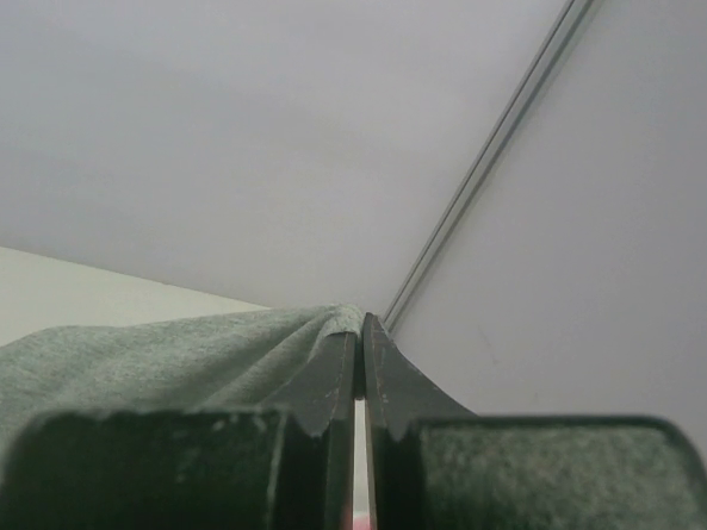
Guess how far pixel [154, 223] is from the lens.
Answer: It's about 81.7 centimeters away.
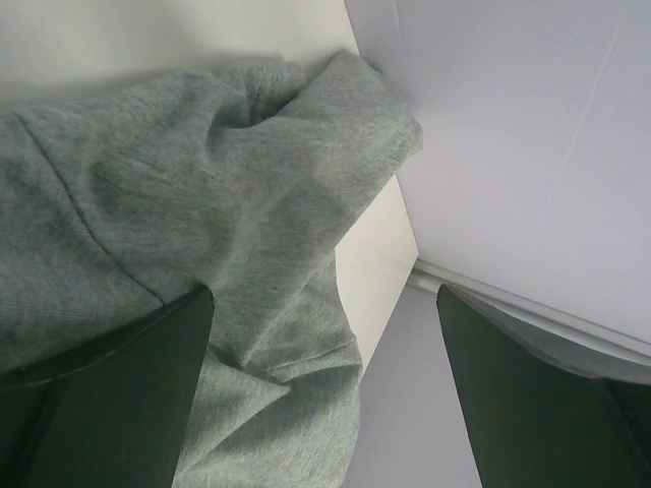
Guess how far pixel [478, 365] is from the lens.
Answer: It's about 11.2 centimeters away.
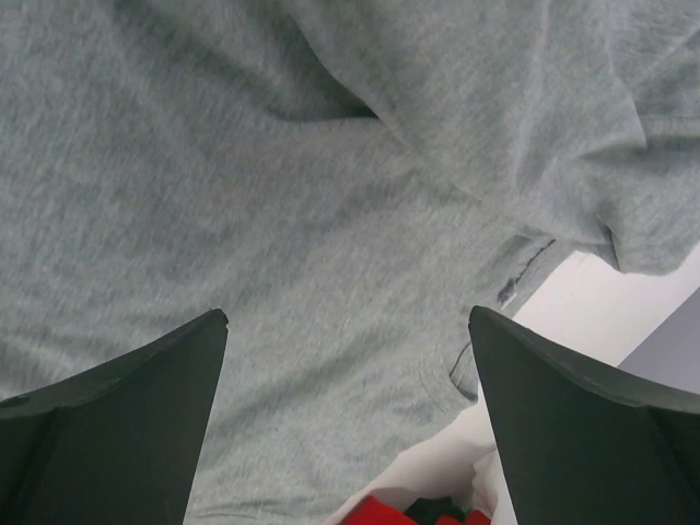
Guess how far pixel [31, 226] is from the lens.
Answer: It's about 14.1 centimeters away.
